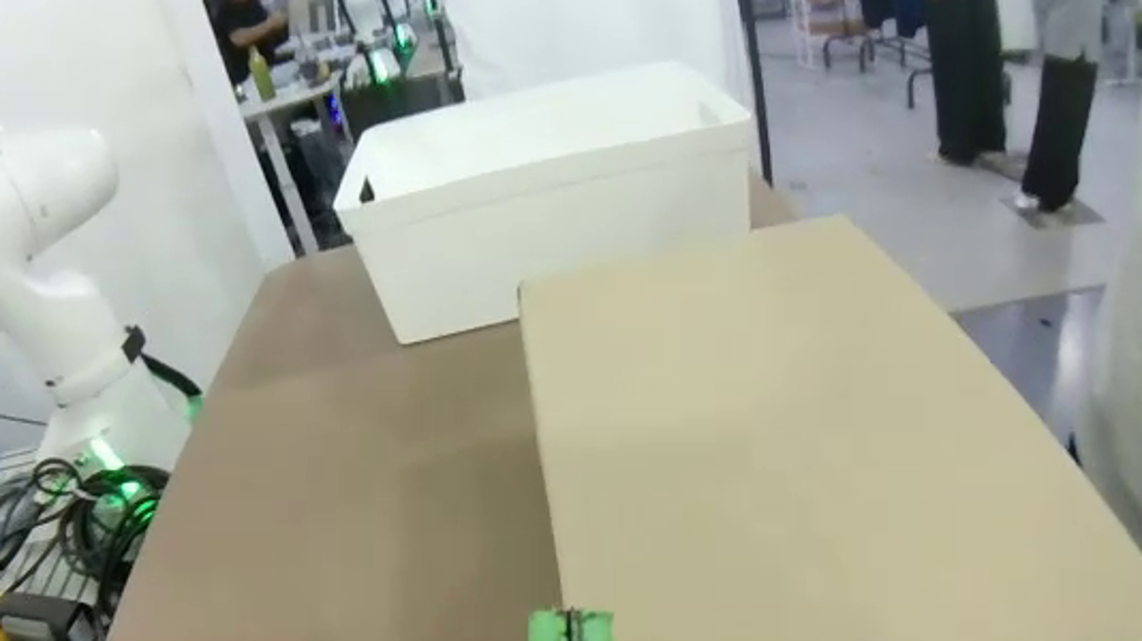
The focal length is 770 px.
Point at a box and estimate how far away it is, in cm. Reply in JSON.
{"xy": [471, 199], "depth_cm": 60.2}
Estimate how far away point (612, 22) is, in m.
1.813
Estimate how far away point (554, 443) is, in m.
0.344
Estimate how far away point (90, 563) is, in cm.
69.9
